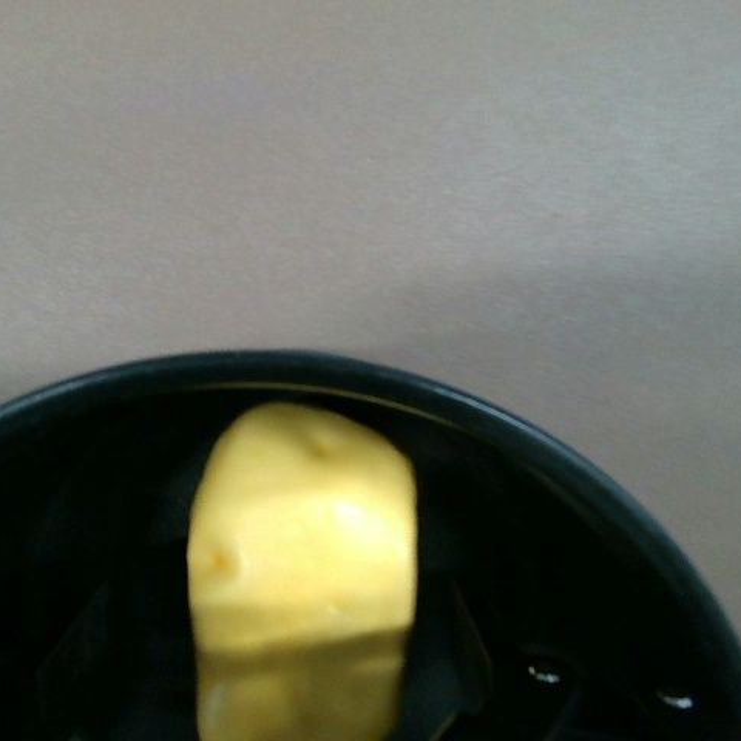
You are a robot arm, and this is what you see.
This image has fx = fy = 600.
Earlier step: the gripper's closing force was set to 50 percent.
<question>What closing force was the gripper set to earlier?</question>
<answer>50 percent</answer>
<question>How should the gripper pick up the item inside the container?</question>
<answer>Grip it gently by its sides</answer>
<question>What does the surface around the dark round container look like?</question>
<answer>Plain, smooth and greyish</answer>
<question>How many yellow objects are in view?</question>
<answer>One</answer>
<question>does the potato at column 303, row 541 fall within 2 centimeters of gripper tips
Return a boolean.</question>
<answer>False</answer>
